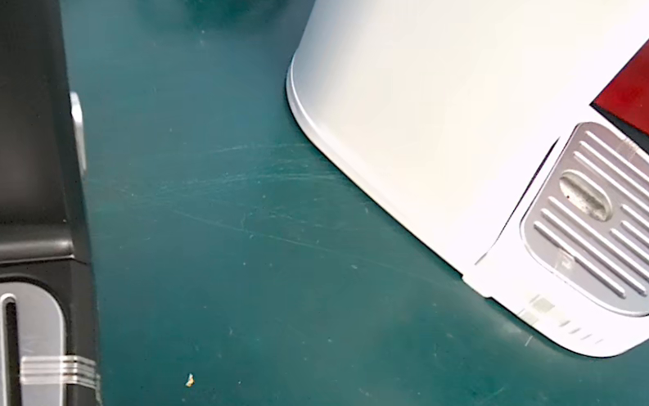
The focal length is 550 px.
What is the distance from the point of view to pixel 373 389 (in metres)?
0.197

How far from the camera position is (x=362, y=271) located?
0.722ft

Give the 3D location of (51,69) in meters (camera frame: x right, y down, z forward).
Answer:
(-0.066, -0.029, 0.130)

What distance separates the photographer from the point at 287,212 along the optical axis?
8.75 inches

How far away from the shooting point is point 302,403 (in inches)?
7.32

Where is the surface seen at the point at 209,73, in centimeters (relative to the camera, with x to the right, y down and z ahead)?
(-5.1, -5.2, 24.5)

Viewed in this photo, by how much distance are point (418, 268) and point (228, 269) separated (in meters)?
0.080

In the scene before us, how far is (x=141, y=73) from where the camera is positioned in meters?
0.233

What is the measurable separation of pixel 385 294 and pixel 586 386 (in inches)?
3.61

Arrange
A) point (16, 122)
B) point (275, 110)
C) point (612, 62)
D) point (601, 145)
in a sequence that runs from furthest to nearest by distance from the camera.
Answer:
point (601, 145) → point (275, 110) → point (612, 62) → point (16, 122)

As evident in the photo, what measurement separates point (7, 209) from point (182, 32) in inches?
4.84

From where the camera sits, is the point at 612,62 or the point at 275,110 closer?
the point at 612,62

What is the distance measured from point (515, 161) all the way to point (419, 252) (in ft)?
0.180

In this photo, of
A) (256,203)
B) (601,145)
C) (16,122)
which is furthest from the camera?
(601,145)

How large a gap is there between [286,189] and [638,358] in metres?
0.167

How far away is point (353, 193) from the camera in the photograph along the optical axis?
23.8 centimetres

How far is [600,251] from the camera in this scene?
240 millimetres

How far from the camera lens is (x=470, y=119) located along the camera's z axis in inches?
7.68

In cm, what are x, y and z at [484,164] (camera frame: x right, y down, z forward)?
(5.6, -1.1, 20.3)

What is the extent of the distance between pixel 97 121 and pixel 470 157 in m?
0.143

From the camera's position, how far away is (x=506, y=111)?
188 mm

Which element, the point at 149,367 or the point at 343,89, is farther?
the point at 343,89

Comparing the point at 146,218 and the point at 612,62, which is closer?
the point at 612,62
